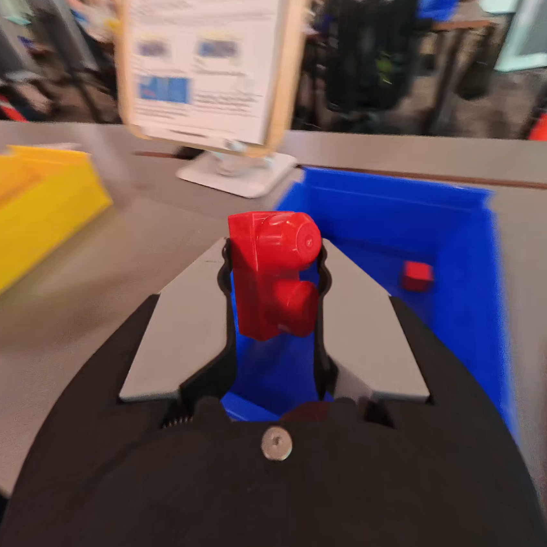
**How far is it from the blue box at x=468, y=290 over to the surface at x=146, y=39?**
about 57.6 centimetres

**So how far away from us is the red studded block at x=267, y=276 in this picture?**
about 12.2 centimetres

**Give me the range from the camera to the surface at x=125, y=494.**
about 4.5 centimetres

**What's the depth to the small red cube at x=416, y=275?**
about 30.3 centimetres

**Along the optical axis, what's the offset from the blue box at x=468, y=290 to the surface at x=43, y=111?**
about 314.3 centimetres

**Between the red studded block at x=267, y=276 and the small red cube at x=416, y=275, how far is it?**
about 24.8 centimetres

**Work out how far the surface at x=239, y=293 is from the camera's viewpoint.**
about 13.3 centimetres

